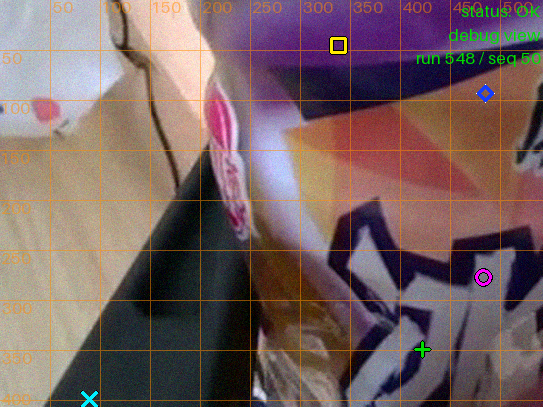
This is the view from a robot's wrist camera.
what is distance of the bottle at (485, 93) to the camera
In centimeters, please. 6.1
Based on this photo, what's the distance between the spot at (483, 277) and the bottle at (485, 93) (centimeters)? 2.1
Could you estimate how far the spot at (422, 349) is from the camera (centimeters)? 7.6
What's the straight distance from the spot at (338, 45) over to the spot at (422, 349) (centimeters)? 3.6
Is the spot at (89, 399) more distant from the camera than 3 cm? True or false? true
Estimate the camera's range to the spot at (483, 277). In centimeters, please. 7.1
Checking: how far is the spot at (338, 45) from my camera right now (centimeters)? 6.1
